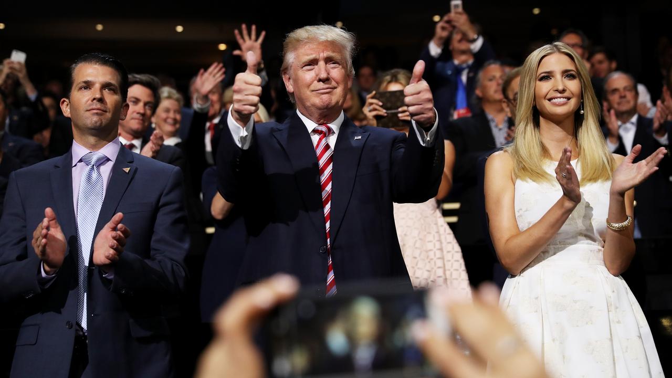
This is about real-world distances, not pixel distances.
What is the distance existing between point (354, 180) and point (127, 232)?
0.74 meters

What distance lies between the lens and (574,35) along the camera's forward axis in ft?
20.2

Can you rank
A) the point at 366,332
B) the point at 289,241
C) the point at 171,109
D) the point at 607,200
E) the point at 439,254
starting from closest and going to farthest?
the point at 366,332 < the point at 289,241 < the point at 607,200 < the point at 439,254 < the point at 171,109

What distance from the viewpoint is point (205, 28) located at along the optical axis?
34.5ft

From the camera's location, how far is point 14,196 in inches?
108

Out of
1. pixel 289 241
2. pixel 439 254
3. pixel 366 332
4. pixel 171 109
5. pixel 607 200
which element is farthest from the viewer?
pixel 171 109

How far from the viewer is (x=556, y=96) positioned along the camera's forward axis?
3.07m

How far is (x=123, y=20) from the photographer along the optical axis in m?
10.2

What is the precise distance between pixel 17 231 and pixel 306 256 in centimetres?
104

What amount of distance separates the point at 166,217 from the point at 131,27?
8.31 meters

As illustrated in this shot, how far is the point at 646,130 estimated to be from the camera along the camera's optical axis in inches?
212

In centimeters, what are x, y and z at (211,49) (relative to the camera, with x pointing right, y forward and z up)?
(-188, 1178, 212)

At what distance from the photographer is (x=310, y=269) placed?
8.03 ft

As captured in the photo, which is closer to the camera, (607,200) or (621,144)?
(607,200)

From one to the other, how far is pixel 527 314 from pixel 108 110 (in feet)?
5.53

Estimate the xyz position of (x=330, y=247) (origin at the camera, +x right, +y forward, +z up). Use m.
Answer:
(-0.02, 2.48, -0.19)

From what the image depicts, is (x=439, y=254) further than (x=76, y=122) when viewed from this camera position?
Yes

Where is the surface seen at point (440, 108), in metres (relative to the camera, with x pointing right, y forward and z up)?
(0.76, 5.64, 0.58)

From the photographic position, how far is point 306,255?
97.1 inches

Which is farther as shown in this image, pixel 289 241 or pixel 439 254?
pixel 439 254

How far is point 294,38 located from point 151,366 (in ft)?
3.96

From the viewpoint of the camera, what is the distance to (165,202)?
2775 millimetres

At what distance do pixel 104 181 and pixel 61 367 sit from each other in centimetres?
65
